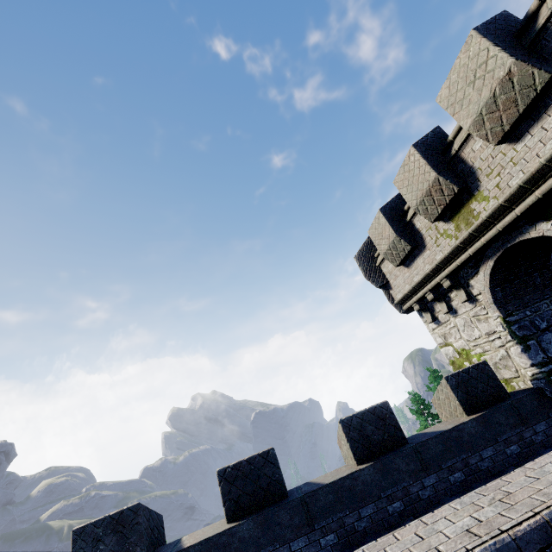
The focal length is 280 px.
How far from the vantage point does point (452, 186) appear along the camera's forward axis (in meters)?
6.86

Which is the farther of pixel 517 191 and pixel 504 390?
pixel 504 390

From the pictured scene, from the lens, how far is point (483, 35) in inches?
203

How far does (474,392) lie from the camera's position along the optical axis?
6.96m

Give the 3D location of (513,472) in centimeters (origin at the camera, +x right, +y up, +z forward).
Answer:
(292, -241, 340)

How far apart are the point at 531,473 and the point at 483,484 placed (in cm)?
350

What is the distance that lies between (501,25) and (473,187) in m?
3.05

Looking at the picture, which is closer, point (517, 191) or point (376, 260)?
point (517, 191)

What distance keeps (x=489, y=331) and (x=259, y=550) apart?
7.94 m

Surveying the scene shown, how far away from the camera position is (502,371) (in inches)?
314

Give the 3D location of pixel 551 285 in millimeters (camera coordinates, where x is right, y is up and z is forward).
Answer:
(7820, -281, 7832)

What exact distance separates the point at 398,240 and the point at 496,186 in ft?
10.9

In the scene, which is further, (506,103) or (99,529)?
(99,529)

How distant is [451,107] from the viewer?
20.1 feet

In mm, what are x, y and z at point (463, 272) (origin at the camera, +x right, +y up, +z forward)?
(5618, 116, 8266)

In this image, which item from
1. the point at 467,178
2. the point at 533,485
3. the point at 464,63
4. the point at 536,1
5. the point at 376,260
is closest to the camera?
the point at 533,485

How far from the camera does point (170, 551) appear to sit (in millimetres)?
5422

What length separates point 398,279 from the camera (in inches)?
420

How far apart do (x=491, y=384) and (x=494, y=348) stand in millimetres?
1415

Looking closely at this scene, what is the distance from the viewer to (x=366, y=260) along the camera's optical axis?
12133 mm

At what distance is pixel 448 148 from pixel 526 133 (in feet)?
6.20

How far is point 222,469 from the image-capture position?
6117 millimetres

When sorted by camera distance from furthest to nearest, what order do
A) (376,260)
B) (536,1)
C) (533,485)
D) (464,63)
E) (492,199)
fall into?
1. (376,260)
2. (492,199)
3. (464,63)
4. (536,1)
5. (533,485)
